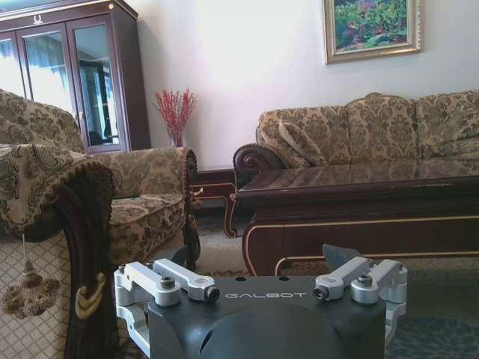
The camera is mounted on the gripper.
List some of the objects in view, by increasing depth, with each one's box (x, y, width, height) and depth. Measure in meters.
beige tassel: [0, 235, 60, 84]; 0.577 m
dark wooden side table: [236, 159, 243, 116]; 0.728 m
patterned armchair: [0, 90, 200, 269]; 0.749 m
patterned cushion: [109, 194, 77, 72]; 0.969 m
blue patterned rug: [385, 259, 94, 100]; 0.969 m
patterned cushion: [0, 89, 85, 64]; 1.267 m
patterned cushion: [278, 121, 50, 45]; 1.978 m
dark wooden side table: [190, 169, 47, 69]; 2.103 m
patterned cushion: [416, 90, 63, 68]; 2.148 m
patterned cushion: [347, 93, 71, 70]; 2.330 m
patterned sofa: [234, 90, 245, 95]; 2.342 m
patterned cushion: [258, 106, 92, 62]; 2.394 m
gold framed painting: [323, 0, 98, 64]; 2.555 m
dark wooden cabinet: [0, 0, 150, 154]; 2.621 m
glass vase: [168, 131, 15, 16]; 2.747 m
red dried flower: [156, 89, 42, 49]; 2.789 m

